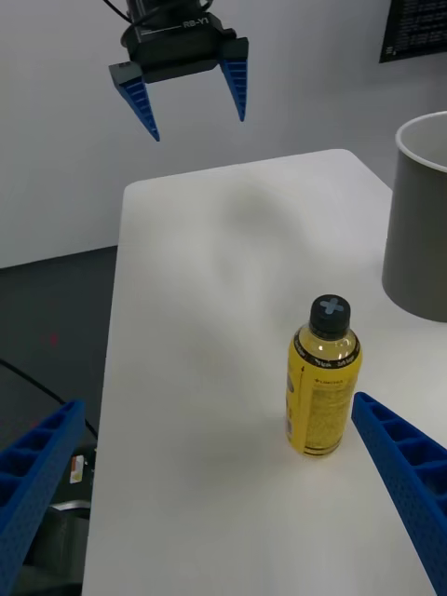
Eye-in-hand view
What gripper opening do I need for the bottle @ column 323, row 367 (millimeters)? 57 mm
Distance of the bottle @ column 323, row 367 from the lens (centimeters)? 29.4 cm
